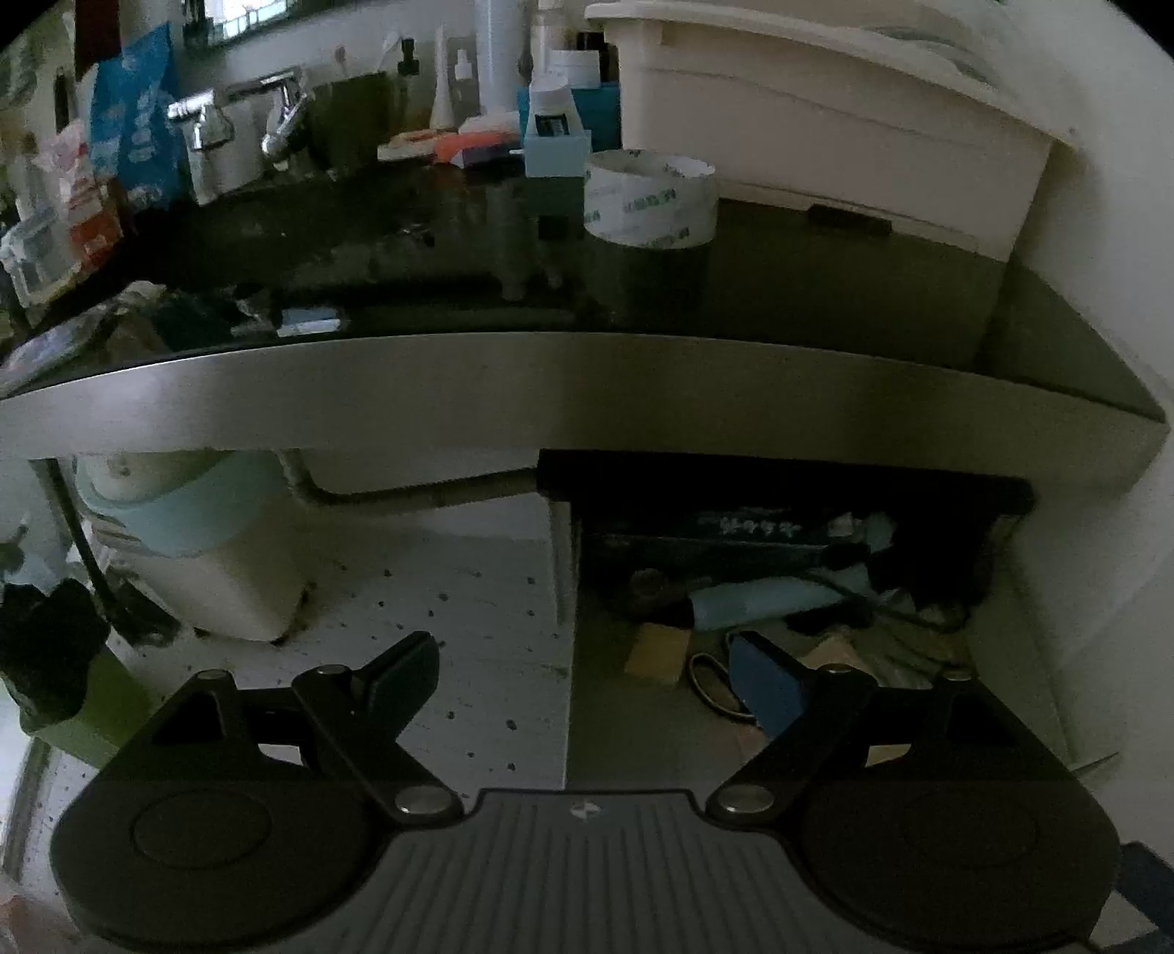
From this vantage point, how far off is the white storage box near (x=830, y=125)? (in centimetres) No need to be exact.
Around 30 centimetres.

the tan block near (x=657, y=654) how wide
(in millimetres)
Around 46 millimetres.

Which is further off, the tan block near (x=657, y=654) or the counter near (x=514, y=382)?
The tan block.

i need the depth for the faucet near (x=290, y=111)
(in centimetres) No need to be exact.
Around 45 centimetres.

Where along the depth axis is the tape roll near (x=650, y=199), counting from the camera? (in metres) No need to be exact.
Around 0.26 metres.

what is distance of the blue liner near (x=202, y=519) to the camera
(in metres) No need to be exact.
Around 0.57 metres.

